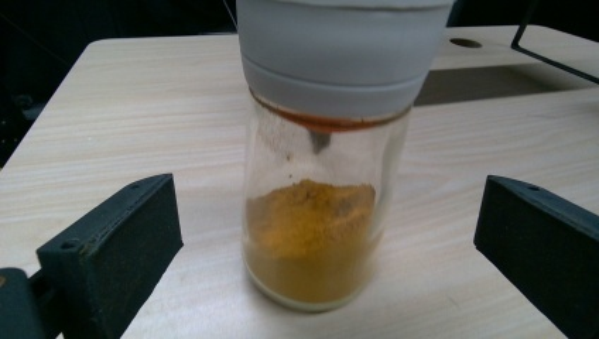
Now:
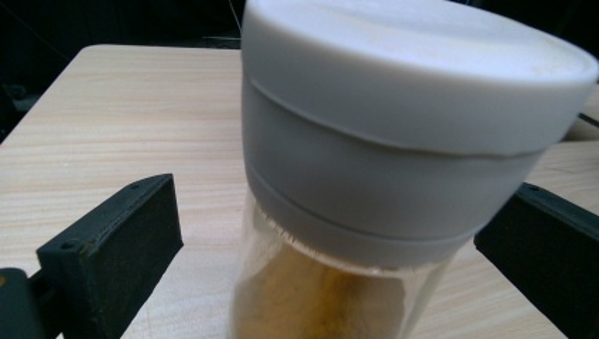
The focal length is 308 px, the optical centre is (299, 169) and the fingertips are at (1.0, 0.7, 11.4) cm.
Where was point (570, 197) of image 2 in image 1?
[549, 137]
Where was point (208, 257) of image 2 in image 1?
[221, 201]
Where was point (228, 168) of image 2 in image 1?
[233, 133]
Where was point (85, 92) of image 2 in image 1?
[96, 80]
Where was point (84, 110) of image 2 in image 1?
[97, 95]
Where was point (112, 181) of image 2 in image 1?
[131, 149]
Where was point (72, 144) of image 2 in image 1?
[92, 123]
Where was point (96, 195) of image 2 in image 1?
[119, 160]
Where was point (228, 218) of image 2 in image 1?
[236, 171]
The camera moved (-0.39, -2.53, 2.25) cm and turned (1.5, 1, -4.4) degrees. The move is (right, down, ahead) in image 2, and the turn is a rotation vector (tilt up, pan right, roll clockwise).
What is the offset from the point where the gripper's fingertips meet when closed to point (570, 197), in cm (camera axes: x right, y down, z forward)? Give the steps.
In image 1: (549, 137)
Lens distortion: small
Corrected for the turn = (549, 137) rotated by (-1.5, -1, 4.4) degrees = (541, 164)
Shift in y = 164 − 197 = -33 px
Pixels from centre = 164 − 169 = -5 px
Depth = (focal length × move down − pixels from centre × move ahead) / shift = (308 × (-2.53) − (-5) × 2.25) / (-33) = (-779.24 − (-11.25)) / (-33) = -767.99 / (-33) = 23.3 cm
Right of the camera ≈ 20.7 cm
Down from the camera ≈ 2.1 cm
Offset = (right, down, depth) − fingertips = (20.7, 2.1, 23.3) − (1.0, 0.7, 11.4) = (19.7, 1.4, 11.9) cm
Would closing now pinch that exact spot? no
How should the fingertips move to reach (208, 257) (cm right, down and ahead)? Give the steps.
In image 1: (221, 201)
Lens distortion: small
Corrected for the turn = (221, 201) rotated by (-1.5, -1, 4.4) degrees = (212, 203)
Shift in y = 203 − 257 = -54 px
Pixels from centre = 203 − 169 = 34 px
Depth = (focal length × move down − pixels from centre × move ahead) / shift = (308 × (-2.53) − 34 × 2.25) / (-54) = (-779.24 − 76.5) / (-54) = -855.74 / (-54) = 15.8 cm
Right of the camera = (x − centre x) × depth / focal length = (208 − 299) × 15.8 / 308 = -4.7 cm
Down from the camera = (y − centre y) × depth / focal length = (257 − 169) × 15.8 / 308 = 4.5 cm
Offset = (right, down, depth) − fingertips = (-4.7, 4.5, 15.8) − (1.0, 0.7, 11.4) = (-5.7, 3.8, 4.4) cm
Would closing now pinch that exact spot? no
